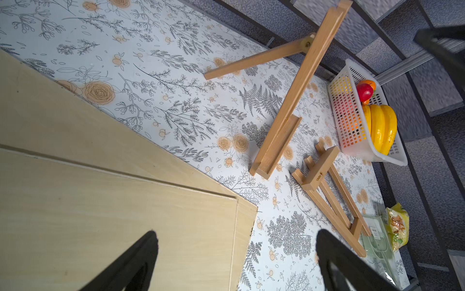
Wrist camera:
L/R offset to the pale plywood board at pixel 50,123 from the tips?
238 mm to the left
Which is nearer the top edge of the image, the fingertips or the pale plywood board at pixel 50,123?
the pale plywood board at pixel 50,123
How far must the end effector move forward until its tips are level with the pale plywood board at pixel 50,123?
137 mm
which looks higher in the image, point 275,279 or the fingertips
the fingertips
